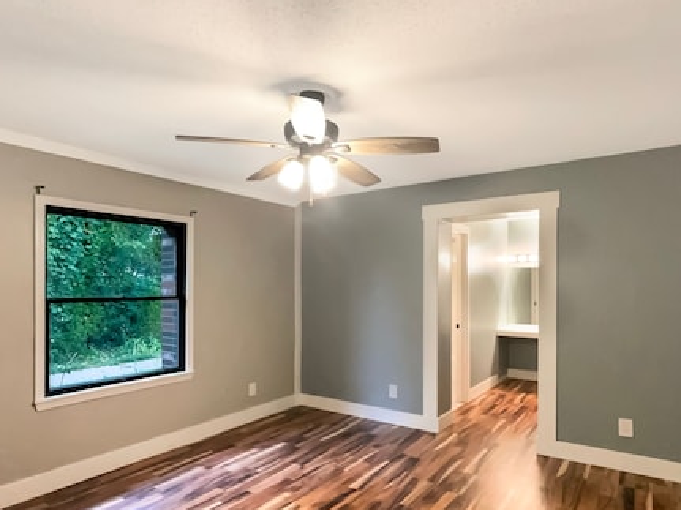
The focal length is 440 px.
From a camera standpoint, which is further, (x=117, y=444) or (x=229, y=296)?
(x=229, y=296)

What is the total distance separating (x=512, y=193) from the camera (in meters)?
3.66

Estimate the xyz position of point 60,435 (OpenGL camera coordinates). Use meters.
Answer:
(-1.93, -1.25, -3.00)

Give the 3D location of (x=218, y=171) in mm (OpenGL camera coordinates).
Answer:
(-1013, 682, -3766)

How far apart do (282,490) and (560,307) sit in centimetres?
249

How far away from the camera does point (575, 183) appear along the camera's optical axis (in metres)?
3.39

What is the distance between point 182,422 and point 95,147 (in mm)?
2287

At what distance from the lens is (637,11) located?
1.57 meters

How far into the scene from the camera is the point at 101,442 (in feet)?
10.5

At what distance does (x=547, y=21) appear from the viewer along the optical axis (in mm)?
1628

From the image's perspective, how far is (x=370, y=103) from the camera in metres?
2.35

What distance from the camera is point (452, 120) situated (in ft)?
8.56

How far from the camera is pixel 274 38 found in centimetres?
177

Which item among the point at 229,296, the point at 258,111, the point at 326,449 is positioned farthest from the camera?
the point at 229,296

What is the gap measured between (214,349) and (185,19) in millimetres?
2986

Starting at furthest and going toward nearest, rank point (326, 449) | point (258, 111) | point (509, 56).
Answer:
point (326, 449) > point (258, 111) > point (509, 56)

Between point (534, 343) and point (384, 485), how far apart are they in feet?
12.9

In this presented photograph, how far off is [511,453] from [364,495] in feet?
4.51

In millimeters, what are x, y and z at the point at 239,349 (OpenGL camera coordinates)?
(-986, -944, -4262)

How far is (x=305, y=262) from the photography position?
16.2 feet

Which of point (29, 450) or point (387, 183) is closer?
point (29, 450)

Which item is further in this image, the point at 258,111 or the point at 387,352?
the point at 387,352

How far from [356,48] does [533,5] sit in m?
0.66
